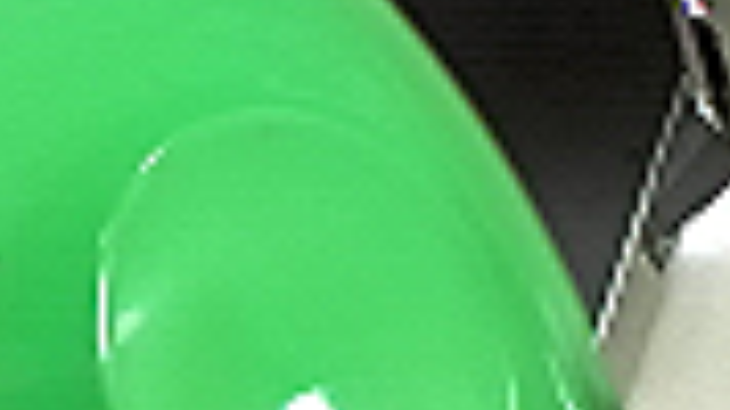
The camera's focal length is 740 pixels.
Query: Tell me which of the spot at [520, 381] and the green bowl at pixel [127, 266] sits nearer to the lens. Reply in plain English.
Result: The closer one is the spot at [520, 381].
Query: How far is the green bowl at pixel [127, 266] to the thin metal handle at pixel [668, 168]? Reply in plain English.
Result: About 36.3 cm.
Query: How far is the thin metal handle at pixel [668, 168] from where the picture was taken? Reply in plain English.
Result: It's 44.9 cm away.
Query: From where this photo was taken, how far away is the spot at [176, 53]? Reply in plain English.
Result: Close to 16.7 cm.
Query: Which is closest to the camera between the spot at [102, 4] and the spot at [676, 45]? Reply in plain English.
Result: That's the spot at [102, 4].
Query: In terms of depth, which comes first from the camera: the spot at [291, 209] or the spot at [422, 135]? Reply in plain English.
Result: The spot at [422, 135] is in front.
